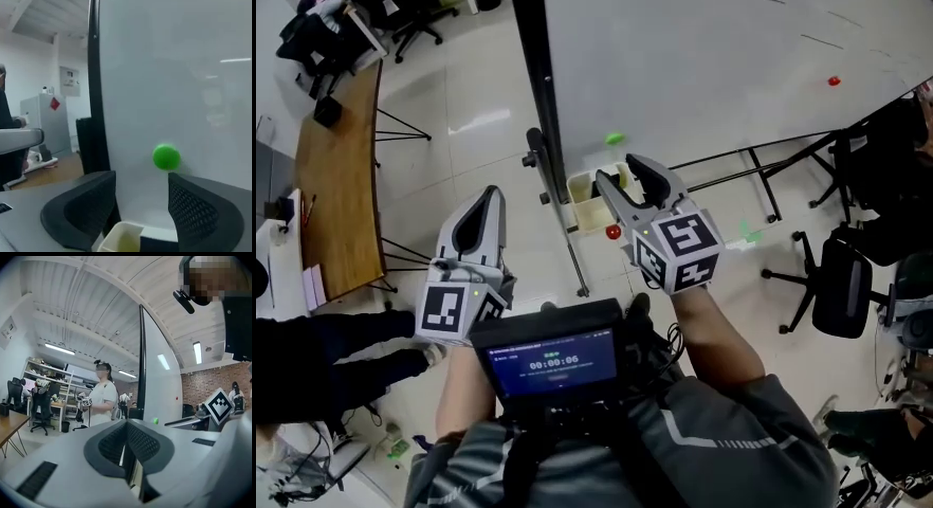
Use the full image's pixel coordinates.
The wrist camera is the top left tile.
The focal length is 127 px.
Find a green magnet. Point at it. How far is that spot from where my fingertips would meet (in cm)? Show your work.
Where the fingertips would meet: at (135, 168), depth ~ 10.7 cm
Green magnet: at (166, 157), depth ~ 13.1 cm
Ahead = object depth - fingertip depth = 13.1 - 10.7 = 2.4 cm
Right of the fingertips ~ 3.2 cm
Down from the fingertips ~ 0.0 cm
Total distance = sqrt(ahead**2 + right**2 + down**2) = sqrt(2.4**2 + 3.2**2 + 0.0**2) = 4.0 cm
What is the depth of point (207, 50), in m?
0.121
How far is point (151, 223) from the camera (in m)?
0.147
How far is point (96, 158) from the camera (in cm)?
16.1
